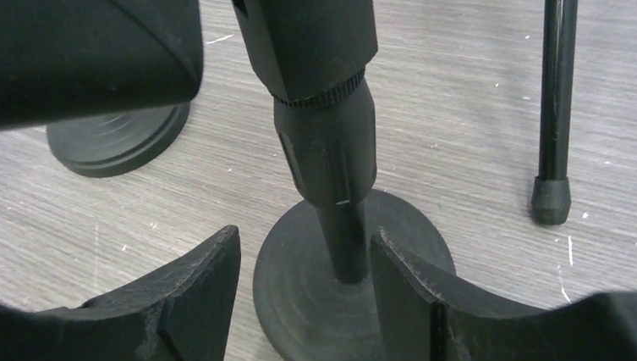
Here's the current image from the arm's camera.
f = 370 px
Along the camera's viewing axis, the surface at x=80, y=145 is 263 millimeters out.
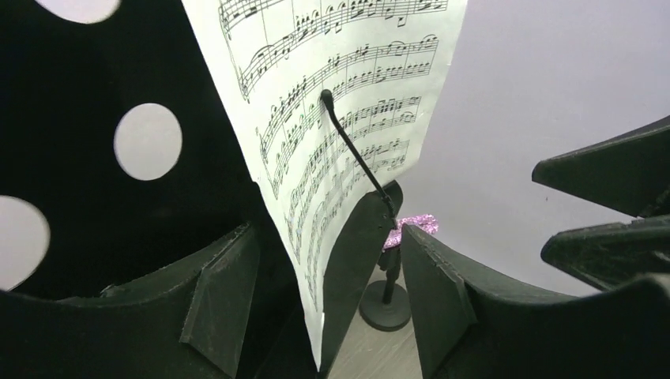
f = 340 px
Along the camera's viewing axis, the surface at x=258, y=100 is 123 millimeters out.
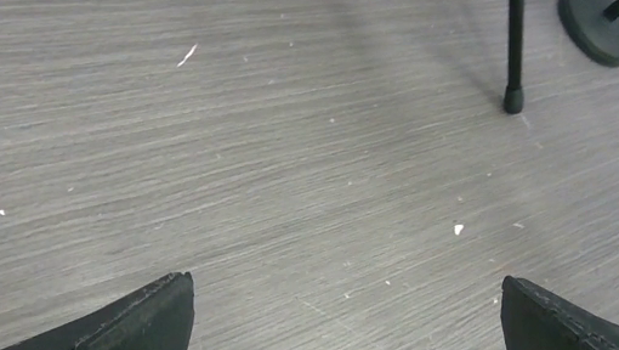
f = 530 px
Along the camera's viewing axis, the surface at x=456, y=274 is 386 millimeters out.
